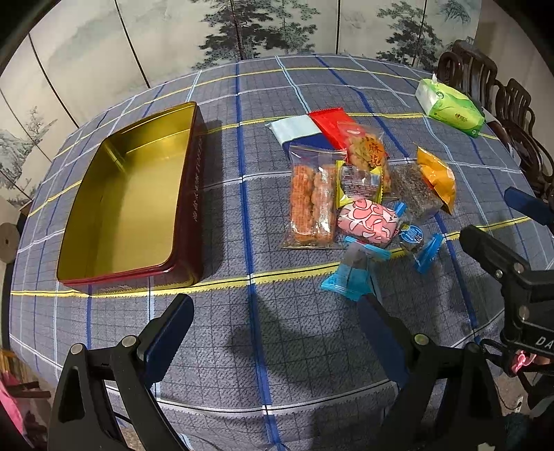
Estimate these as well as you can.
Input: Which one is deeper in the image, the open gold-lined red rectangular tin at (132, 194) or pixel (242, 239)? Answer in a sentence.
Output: I think the open gold-lined red rectangular tin at (132, 194).
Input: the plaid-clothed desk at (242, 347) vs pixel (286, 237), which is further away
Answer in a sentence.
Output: I think pixel (286, 237).
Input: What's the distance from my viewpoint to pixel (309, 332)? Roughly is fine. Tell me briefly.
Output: Approximately 15 cm.
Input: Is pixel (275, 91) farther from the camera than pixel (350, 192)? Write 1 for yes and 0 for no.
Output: 1
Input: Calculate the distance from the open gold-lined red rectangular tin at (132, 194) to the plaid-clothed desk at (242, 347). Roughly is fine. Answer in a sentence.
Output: I get 23 cm.
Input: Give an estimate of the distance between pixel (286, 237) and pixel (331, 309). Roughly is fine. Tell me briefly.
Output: Straight line: 7 cm.
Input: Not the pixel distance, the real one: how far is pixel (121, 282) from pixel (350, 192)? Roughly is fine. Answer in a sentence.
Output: That's roughly 21 cm.
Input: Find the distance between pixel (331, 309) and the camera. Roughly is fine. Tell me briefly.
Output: Roughly 16 cm from the viewpoint.
